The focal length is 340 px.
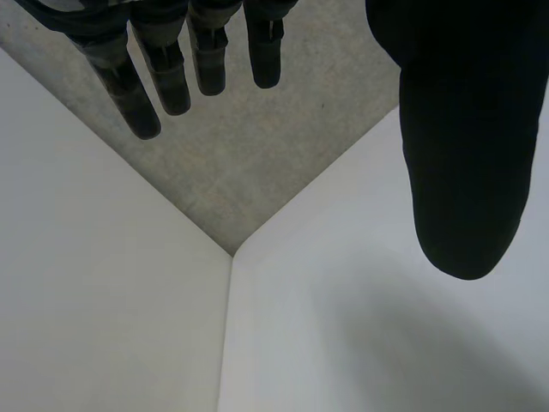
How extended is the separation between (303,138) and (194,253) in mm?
308

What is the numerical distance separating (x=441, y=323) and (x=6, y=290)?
0.376 m

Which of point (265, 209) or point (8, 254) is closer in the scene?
point (8, 254)

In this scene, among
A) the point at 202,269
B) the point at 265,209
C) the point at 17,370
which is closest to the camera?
the point at 17,370

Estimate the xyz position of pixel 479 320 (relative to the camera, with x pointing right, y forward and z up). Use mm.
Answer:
(140, 230, -77)

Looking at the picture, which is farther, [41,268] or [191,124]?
[191,124]

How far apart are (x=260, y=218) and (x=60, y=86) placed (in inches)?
17.81

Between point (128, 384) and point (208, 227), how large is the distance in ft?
1.372

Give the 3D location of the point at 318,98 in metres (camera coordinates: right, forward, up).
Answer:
(0.084, 0.650, 0.214)

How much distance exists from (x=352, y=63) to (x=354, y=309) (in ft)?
1.592

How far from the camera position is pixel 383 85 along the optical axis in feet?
2.128

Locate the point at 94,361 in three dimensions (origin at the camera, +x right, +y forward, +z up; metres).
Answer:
(-0.175, 0.323, -0.148)

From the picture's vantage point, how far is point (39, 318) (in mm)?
312

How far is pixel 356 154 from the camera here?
2.062 feet

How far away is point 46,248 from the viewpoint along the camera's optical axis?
37.2 cm

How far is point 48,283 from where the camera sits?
1.127 ft

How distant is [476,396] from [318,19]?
0.608m

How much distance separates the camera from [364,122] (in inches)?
26.38

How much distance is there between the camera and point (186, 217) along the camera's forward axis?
69.9cm

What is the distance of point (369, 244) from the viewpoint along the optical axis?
0.388 m

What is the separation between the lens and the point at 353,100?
65.5 cm

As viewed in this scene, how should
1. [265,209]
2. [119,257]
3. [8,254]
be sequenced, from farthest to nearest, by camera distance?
1. [265,209]
2. [119,257]
3. [8,254]
